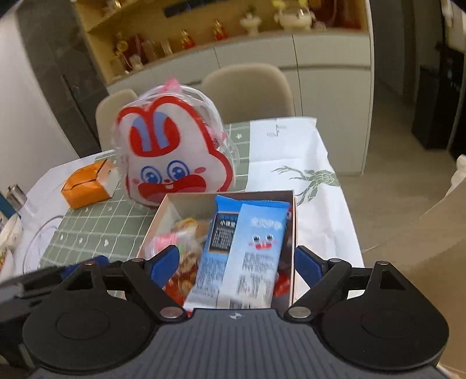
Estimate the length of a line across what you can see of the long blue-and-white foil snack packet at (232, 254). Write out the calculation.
True size ≈ 7.9 cm
Edge pixels: (204, 249), (278, 264)
Size in pixels = √((278 − 204)² + (264 − 249)²) = 76 px
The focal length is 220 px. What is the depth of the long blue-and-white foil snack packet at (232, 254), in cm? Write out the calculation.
Distance = focal length × true size ÷ size in pixels = 220 × 7.9 ÷ 76 = 22.9 cm
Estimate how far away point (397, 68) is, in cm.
175.4
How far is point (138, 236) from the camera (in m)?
0.361
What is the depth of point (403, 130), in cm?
158.4
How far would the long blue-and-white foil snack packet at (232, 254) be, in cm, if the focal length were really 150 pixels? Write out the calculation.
Distance = focal length × true size ÷ size in pixels = 150 × 7.9 ÷ 76 = 15.6 cm
